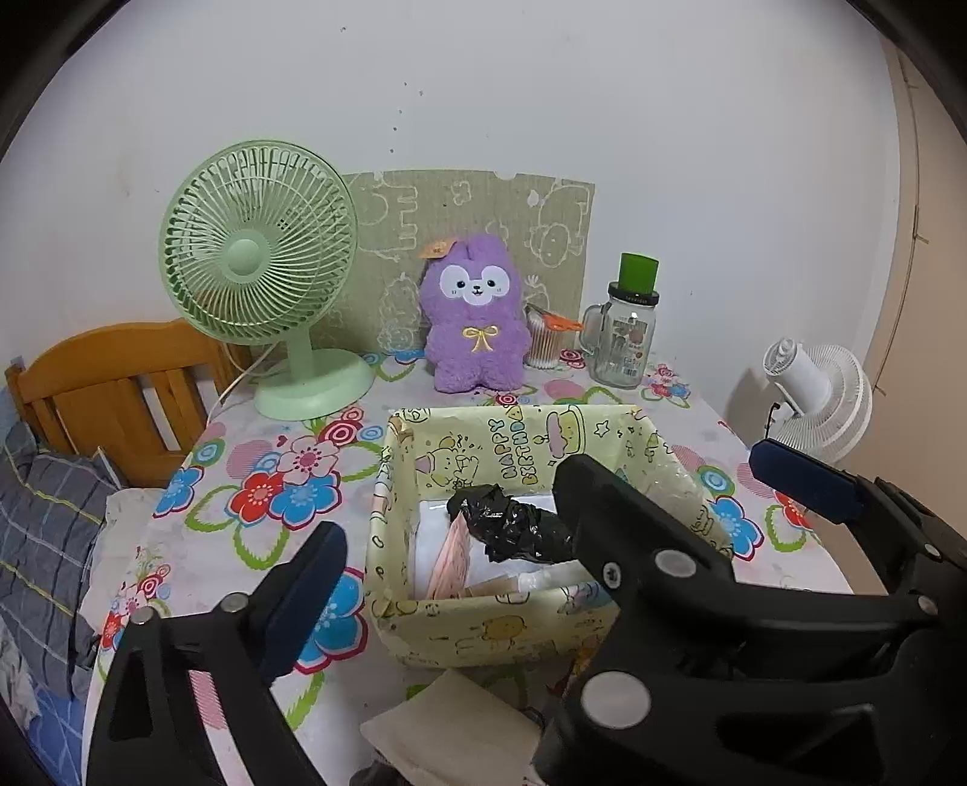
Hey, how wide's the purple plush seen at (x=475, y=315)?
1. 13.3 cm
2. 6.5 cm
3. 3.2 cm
1
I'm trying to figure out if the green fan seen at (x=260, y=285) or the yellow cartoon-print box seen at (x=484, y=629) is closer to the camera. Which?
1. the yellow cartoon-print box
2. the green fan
1
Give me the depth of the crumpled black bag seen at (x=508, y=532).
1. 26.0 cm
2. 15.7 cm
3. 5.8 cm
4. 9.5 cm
1
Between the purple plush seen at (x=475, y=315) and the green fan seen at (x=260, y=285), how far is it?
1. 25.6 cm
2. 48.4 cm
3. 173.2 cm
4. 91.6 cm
1
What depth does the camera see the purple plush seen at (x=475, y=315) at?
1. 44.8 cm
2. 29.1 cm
1
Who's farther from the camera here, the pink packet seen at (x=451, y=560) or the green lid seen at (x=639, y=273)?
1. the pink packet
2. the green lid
2
